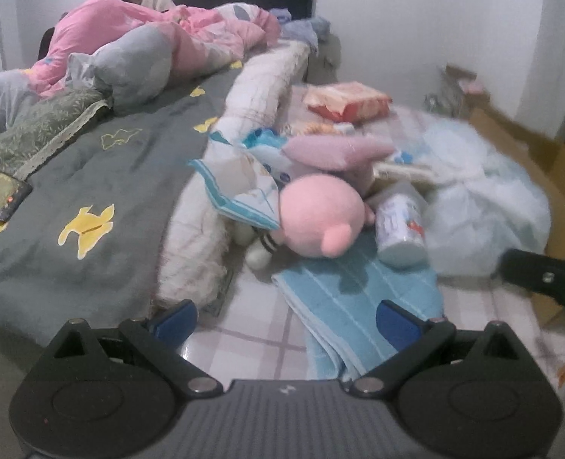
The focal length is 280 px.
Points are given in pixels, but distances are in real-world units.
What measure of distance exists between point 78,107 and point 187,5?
67.32 inches

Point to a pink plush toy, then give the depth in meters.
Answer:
(322, 213), 0.231 meters

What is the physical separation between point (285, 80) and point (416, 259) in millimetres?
534

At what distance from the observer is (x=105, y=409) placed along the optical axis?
4.3 centimetres

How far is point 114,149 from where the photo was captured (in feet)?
1.198

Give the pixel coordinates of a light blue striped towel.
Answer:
[356,300]

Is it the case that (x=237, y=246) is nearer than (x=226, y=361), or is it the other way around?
(x=226, y=361)

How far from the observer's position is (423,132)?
0.545 meters

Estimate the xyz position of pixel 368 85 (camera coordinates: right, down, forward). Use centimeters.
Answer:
(61.5, -105.2, 180.1)

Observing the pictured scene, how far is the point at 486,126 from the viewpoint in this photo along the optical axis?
1.198 feet

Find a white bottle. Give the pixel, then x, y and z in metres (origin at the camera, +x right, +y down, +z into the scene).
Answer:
[397,224], at (0.108, -0.005, 0.251)

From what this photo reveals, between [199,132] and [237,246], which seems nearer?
[237,246]

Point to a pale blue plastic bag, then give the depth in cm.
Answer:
[484, 194], 23.4 cm

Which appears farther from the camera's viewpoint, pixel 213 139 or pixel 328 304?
pixel 213 139

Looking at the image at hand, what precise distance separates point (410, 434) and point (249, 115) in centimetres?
42.9

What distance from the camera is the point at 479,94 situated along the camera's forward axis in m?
1.331

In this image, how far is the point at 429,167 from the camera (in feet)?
0.984

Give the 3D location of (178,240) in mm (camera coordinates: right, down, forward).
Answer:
(-87, 8, 226)

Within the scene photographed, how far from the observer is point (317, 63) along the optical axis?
175.7cm

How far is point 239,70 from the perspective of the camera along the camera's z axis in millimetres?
678

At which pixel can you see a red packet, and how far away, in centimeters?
(348, 101), 49.7 centimeters

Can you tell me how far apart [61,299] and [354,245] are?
28.7 cm

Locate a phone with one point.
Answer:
(2, 194)
